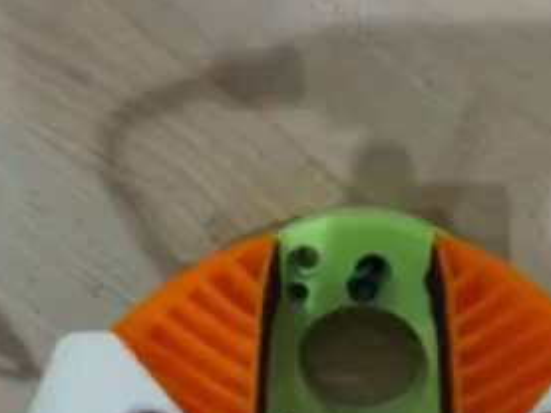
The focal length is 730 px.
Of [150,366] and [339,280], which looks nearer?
[150,366]

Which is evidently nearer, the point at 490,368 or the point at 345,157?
the point at 490,368

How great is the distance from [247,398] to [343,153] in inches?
3.56

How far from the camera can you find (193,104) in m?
0.222

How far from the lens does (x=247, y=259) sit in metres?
0.186

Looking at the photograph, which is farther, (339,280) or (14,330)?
(14,330)

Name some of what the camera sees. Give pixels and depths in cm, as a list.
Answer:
- lime-green perforated disc (357, 378): 20.8 cm

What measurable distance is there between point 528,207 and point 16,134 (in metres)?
0.155

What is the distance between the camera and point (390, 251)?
194 mm

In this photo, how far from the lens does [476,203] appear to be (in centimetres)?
21.5

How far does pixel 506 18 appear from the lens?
0.210 m

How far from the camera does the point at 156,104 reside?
8.77 inches

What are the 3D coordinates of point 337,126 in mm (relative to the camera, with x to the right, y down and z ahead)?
(19, -24, 217)

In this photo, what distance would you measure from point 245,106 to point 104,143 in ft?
0.145

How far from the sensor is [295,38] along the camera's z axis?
0.217 meters

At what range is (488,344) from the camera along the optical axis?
0.517 ft

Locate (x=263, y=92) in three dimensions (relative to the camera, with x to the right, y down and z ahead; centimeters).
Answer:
(-0.3, -3.4, 21.9)

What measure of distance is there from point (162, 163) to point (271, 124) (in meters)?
0.035
